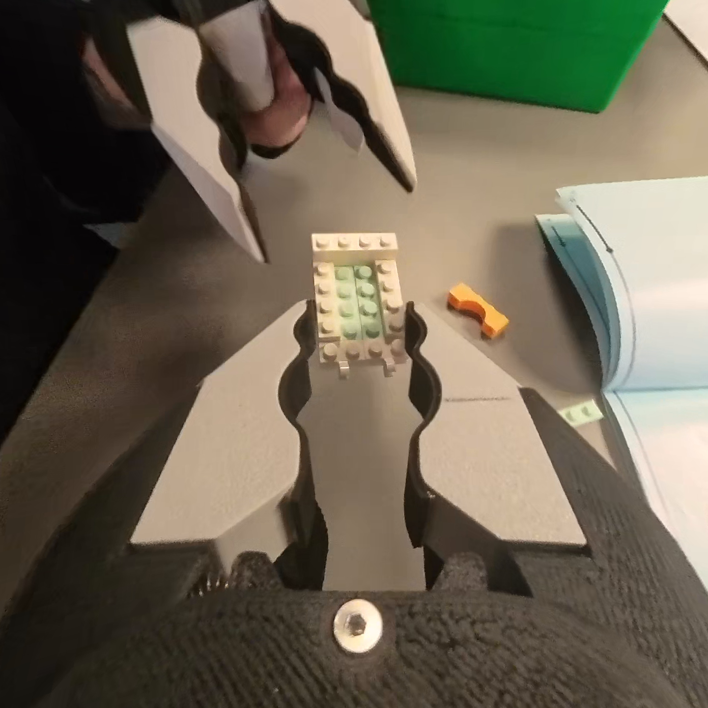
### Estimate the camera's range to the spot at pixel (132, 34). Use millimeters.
155 mm

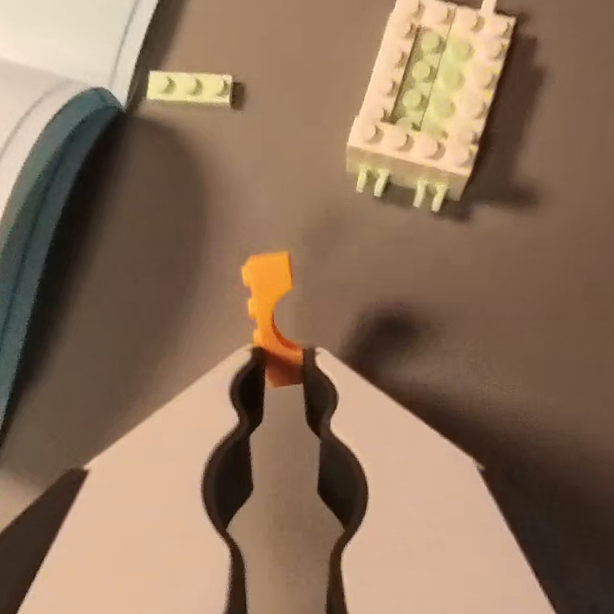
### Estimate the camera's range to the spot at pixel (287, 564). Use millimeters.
160 mm

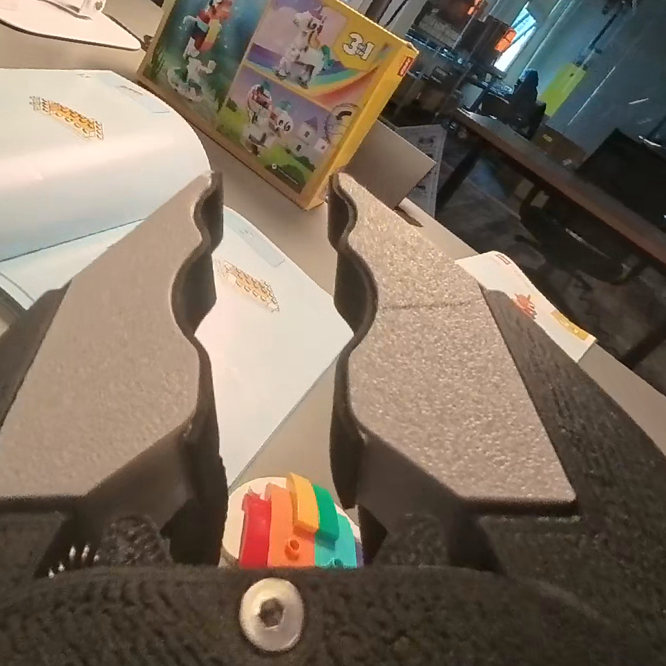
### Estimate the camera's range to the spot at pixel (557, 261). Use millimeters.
2831 mm

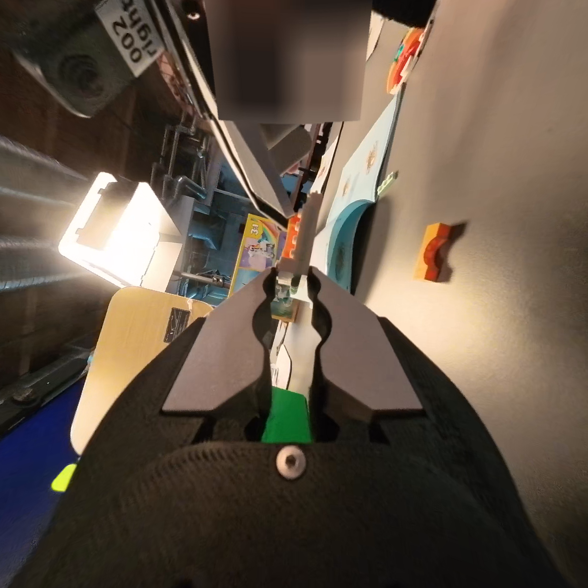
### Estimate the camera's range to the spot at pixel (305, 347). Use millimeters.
380 mm

